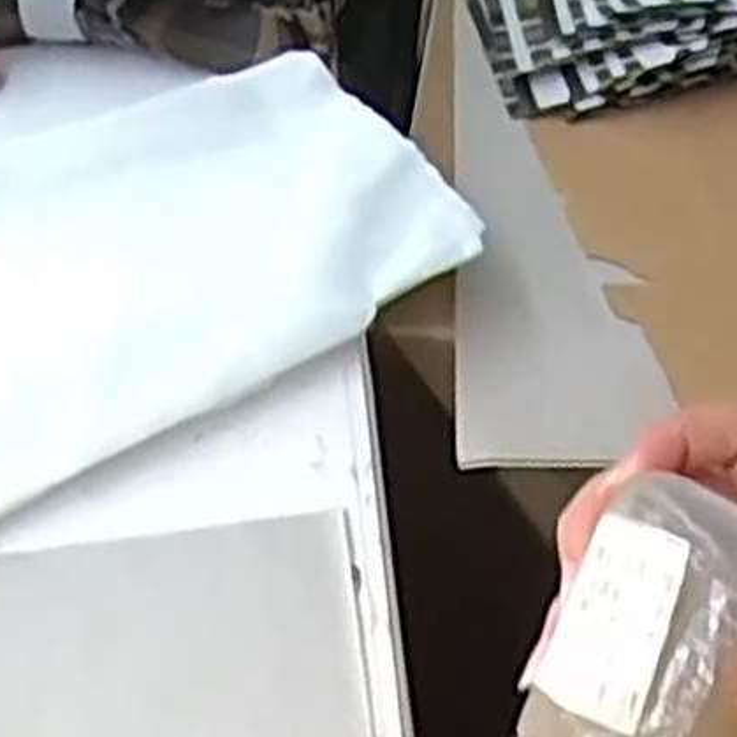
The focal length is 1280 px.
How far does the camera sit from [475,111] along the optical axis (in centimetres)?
70.2

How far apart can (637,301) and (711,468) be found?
231 mm

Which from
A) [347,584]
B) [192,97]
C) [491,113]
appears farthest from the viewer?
[491,113]

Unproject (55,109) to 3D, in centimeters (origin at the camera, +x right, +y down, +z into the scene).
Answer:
(-15.8, -13.1, 65.0)

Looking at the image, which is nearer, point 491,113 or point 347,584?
point 347,584

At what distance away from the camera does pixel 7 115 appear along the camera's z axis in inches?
25.80

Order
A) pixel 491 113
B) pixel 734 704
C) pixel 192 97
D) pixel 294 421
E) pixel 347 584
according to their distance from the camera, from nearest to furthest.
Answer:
pixel 734 704 < pixel 347 584 < pixel 294 421 < pixel 192 97 < pixel 491 113

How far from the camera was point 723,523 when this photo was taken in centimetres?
28.7

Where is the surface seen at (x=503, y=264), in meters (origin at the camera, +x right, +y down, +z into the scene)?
(0.062, -0.048, 0.585)

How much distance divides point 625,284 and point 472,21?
0.240m

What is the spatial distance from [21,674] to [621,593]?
22.1 cm

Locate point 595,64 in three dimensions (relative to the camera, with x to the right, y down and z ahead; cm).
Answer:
(12.1, -16.3, 67.4)

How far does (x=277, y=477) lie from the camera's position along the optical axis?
0.472 m

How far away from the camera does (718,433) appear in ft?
1.091

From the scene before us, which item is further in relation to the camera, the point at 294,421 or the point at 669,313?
the point at 669,313

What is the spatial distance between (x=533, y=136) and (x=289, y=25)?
14.0 centimetres

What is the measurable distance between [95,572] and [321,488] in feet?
0.273

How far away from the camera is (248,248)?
0.549 metres

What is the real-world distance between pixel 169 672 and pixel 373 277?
185 millimetres

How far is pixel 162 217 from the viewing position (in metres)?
0.564

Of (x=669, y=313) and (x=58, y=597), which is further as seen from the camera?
(x=669, y=313)

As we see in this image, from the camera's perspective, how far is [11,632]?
0.435 metres

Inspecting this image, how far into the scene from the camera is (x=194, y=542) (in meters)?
0.454
